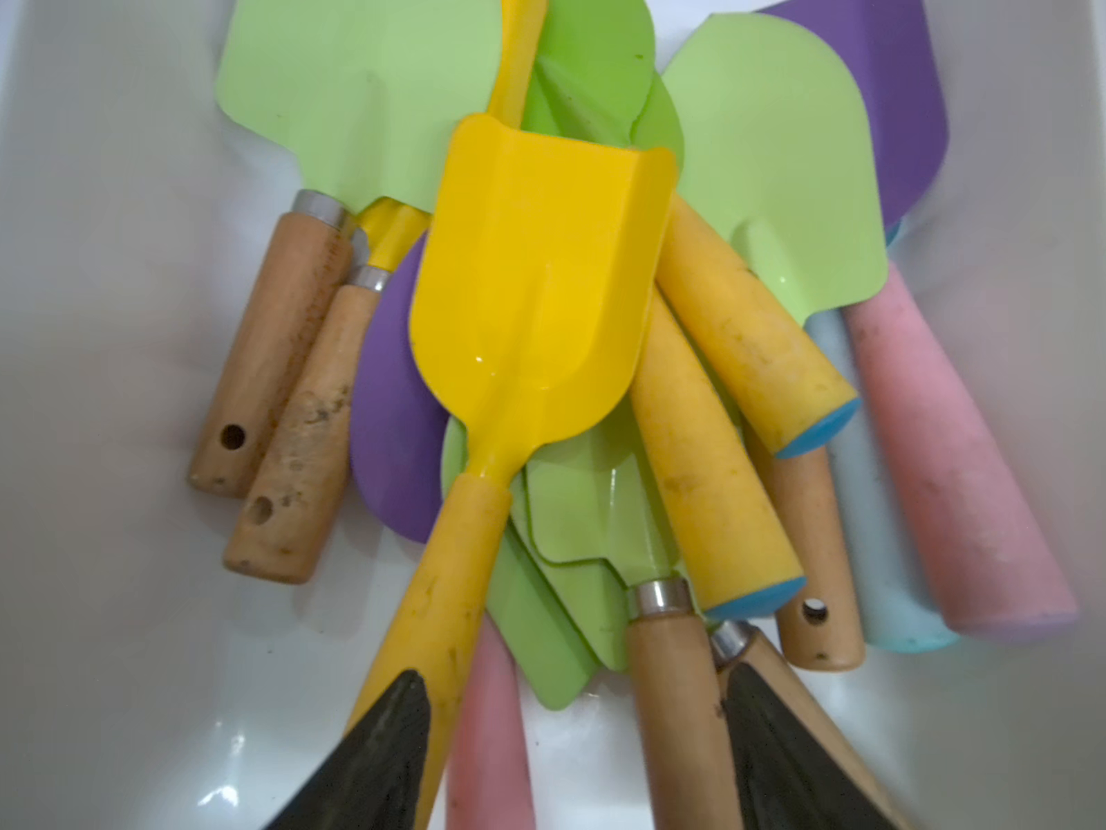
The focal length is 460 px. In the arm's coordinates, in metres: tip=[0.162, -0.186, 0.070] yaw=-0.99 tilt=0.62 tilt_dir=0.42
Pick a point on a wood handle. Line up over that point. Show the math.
Wood handle: pixel (678, 718)
Where the gripper would land: (560, 632)
Gap right in the image: about 0.028 m
Gap up in the image: about -0.015 m
Image right, in the arm's axes = (cos(yaw), sin(yaw)) = (cos(-0.99), sin(-0.99)) = (0.549, -0.836)
Image up, in the arm's axes = (-sin(yaw), cos(yaw)) = (0.836, 0.549)
Move = gap right * image right + gap up * image up = 0.028 * (0.549, -0.836) + (-0.015) * (0.836, 0.549) = (0.003, -0.032) m
Goal = tip + move = (0.162, -0.186) + (0.003, -0.032) = (0.165, -0.218) m
Distance to move = sqrt(0.003^2 + (-0.032)^2) = 0.032 m
Lined up before moving (within 0.02 m)? 0.032 >= 0.02, so no
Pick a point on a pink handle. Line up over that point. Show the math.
Pink handle: pixel (491, 718)
Where the gripper would land: (560, 632)
Gap right in the image: about -0.019 m
Gap up in the image: about -0.018 m
Image right, in the arm's axes = (cos(yaw), sin(yaw)) = (cos(-0.99), sin(-0.99)) = (0.549, -0.836)
Image up, in the arm's axes = (-sin(yaw), cos(yaw)) = (0.836, 0.549)
Move = gap right * image right + gap up * image up = -0.019 * (0.549, -0.836) + (-0.018) * (0.836, 0.549) = (-0.025, 0.006) m
Goal = tip + move = (0.162, -0.186) + (-0.025, 0.006) = (0.137, -0.180) m
Distance to move = sqrt((-0.025)^2 + 0.006^2) = 0.026 m
Lined up before moving (within 0.02 m)? 0.026 >= 0.02, so no
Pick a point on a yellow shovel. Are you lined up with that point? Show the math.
Yellow shovel: pixel (541, 288)
Where the gripper would land: (560, 632)
Gap right in the image: about -0.007 m
Gap up in the image: about 0.087 m
Image right, in the arm's axes = (cos(yaw), sin(yaw)) = (cos(-0.99), sin(-0.99)) = (0.549, -0.836)
Image up, in the arm's axes = (-sin(yaw), cos(yaw)) = (0.836, 0.549)
Move = gap right * image right + gap up * image up = -0.007 * (0.549, -0.836) + 0.087 * (0.836, 0.549) = (0.069, 0.054) m
Goal = tip + move = (0.162, -0.186) + (0.069, 0.054) = (0.231, -0.132) m
Distance to move = sqrt(0.069^2 + 0.054^2) = 0.088 m
Lined up (within 0.02 m)? 0.088 >= 0.02, so no
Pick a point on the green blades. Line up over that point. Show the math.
Green blades: pixel (592, 503)
Where the gripper would land: (560, 632)
Gap right in the image: about 0.009 m
Gap up in the image: about 0.034 m
Image right, in the arm's axes = (cos(yaw), sin(yaw)) = (cos(-0.99), sin(-0.99)) = (0.549, -0.836)
Image up, in the arm's axes = (-sin(yaw), cos(yaw)) = (0.836, 0.549)
Move = gap right * image right + gap up * image up = 0.009 * (0.549, -0.836) + 0.034 * (0.836, 0.549) = (0.033, 0.011) m
Goal = tip + move = (0.162, -0.186) + (0.033, 0.011) = (0.195, -0.175) m
Distance to move = sqrt(0.033^2 + 0.011^2) = 0.035 m
Lined up before moving (within 0.02 m)? 0.035 >= 0.02, so no
